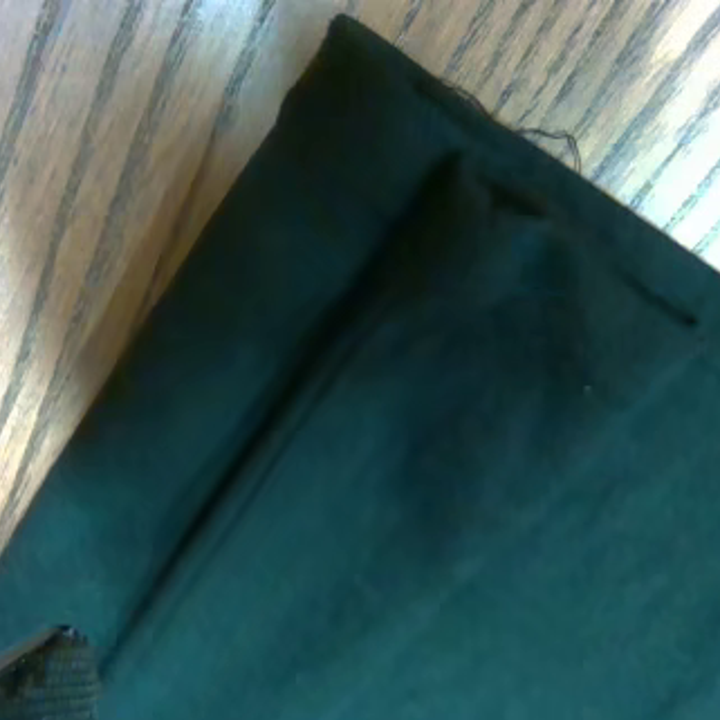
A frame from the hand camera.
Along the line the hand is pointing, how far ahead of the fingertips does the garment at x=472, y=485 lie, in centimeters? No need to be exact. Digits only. 7
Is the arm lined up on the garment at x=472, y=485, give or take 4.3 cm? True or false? True
